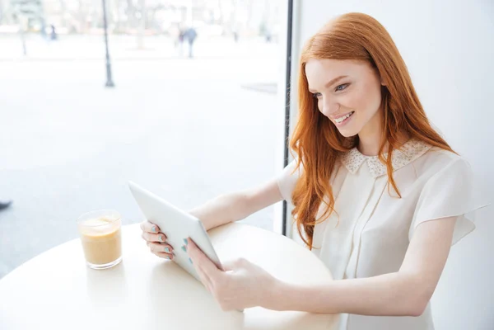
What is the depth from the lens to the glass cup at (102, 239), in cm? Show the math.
Edge pixels: (99, 210), (99, 268)
True size parallel to the image plane ~ 13.1 cm
Size in the image = 268 - 210 = 58 px
Focal length ~ 420 px
Distance = focal length * true size / size in the image = 420 * 13.1 / 58 = 94.9 cm
